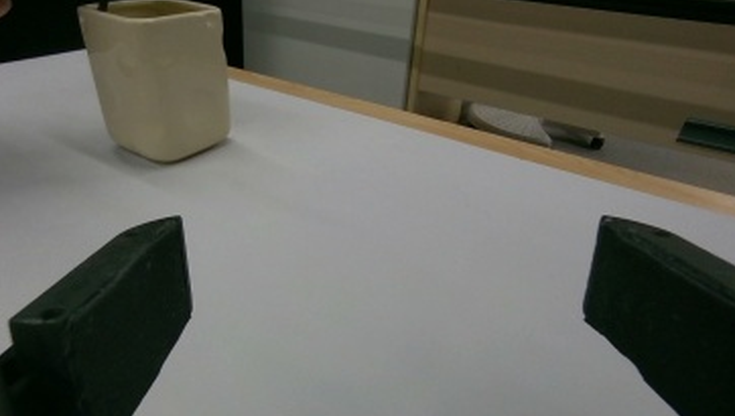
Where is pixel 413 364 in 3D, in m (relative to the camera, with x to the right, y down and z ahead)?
(0.020, 0.070, 0.198)

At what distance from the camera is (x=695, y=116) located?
1178 millimetres

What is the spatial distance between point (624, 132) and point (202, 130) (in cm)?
128.9

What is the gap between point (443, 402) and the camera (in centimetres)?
18.3

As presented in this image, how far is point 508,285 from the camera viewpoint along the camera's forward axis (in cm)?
24.8

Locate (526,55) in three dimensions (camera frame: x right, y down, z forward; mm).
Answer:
(469, -450, 1319)

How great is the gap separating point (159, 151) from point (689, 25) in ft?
4.182

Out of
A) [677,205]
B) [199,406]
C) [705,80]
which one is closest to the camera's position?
[199,406]

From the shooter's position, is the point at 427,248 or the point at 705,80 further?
the point at 705,80

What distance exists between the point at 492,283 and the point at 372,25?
1401mm

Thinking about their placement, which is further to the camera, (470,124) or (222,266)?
(470,124)

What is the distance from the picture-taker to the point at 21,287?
216 mm

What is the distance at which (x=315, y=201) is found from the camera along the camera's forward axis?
0.307 m

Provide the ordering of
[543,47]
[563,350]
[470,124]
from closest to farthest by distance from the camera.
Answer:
1. [563,350]
2. [543,47]
3. [470,124]

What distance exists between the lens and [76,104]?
0.433 m

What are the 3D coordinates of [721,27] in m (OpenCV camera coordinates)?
(0.831, -0.425, 1.067)

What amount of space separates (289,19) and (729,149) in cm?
143.7

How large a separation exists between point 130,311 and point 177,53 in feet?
0.917

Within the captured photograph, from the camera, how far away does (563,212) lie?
0.321 m

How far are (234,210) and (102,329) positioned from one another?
0.236 metres

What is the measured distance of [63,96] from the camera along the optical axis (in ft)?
1.473

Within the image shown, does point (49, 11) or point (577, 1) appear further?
point (49, 11)

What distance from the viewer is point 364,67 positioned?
157.6cm
